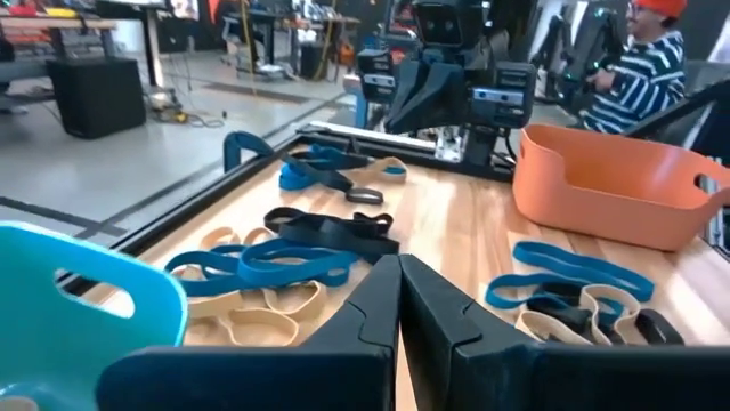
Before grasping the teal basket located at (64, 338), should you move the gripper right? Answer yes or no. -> no
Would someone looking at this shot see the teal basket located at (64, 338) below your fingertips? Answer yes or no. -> yes
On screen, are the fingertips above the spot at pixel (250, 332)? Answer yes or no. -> yes
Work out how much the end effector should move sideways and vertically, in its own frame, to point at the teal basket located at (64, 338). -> left: 21.0 cm, down: 10.7 cm
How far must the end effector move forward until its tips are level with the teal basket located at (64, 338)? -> 10.0 cm
